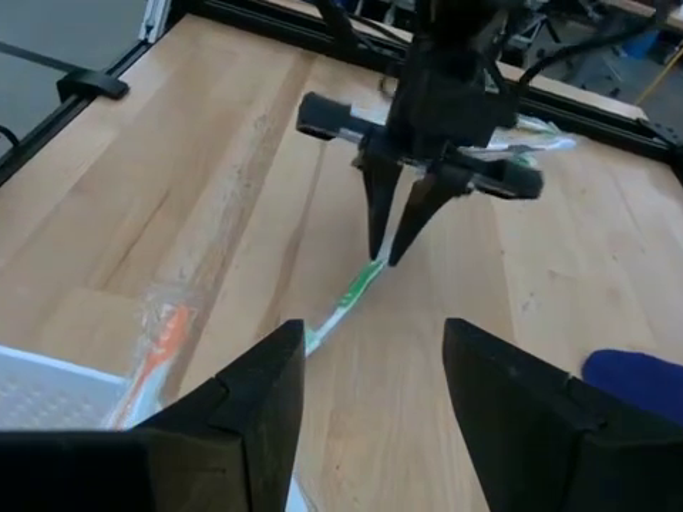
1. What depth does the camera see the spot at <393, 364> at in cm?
33 cm
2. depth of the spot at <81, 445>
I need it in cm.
3 cm
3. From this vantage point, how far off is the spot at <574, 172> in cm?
59 cm
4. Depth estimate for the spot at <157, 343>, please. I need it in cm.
18 cm
